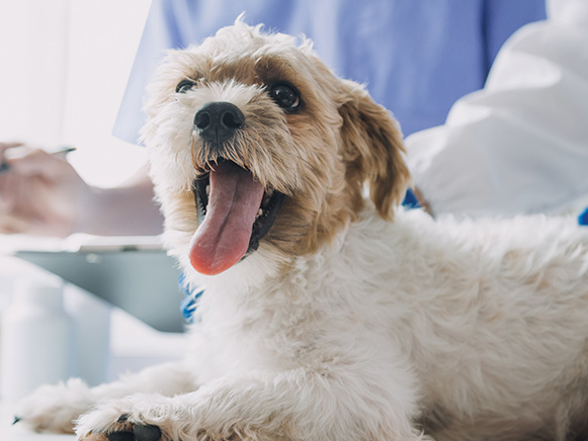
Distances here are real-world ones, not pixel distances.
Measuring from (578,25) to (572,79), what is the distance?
246mm

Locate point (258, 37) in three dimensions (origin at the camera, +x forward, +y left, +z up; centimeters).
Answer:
(138, 7, 36)

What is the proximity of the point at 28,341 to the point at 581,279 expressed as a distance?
1.57m

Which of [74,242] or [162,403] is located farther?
[74,242]

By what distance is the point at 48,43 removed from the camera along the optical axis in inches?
118

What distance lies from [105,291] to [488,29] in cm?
173

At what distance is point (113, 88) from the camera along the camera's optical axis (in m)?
2.84

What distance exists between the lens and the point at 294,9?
2619mm

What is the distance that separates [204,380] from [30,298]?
929mm

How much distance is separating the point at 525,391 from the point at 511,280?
231 mm

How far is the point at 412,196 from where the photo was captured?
73.1 inches

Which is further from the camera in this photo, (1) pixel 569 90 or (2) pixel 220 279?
(1) pixel 569 90

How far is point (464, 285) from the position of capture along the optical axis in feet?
4.75

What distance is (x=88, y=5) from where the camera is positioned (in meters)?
3.13

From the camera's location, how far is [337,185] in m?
1.39

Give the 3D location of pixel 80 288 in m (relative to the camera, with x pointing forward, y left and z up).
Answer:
(2.24, 0.68, -0.22)

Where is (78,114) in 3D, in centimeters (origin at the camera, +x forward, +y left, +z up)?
(312, 96, 47)

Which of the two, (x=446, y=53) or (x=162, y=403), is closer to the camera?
(x=162, y=403)

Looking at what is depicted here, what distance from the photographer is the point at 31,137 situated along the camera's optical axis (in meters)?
2.97

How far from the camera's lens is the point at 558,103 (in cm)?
204

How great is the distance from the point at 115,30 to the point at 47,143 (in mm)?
566

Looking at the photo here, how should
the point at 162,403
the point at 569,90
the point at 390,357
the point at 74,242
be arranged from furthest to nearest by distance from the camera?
the point at 74,242, the point at 569,90, the point at 390,357, the point at 162,403

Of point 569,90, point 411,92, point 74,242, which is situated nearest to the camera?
point 569,90
